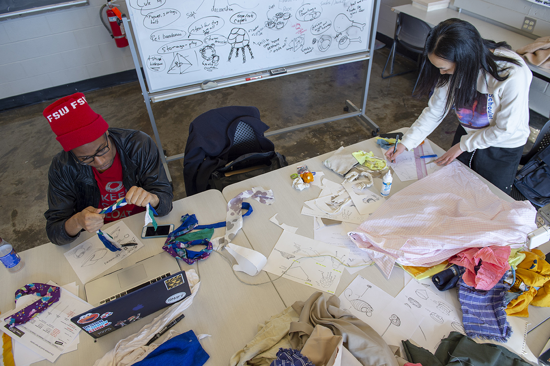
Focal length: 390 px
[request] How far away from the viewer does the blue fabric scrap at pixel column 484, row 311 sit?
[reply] Approximately 119.8 cm.
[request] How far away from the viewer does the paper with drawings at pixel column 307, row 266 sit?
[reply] Approximately 134.4 cm.
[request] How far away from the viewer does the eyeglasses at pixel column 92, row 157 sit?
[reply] Approximately 138.7 cm.
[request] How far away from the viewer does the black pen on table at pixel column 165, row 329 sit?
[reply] Approximately 119.4 cm.
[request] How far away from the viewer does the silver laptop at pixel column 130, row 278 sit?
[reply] Approximately 130.0 cm.
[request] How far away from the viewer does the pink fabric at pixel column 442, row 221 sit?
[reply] Approximately 136.8 cm.
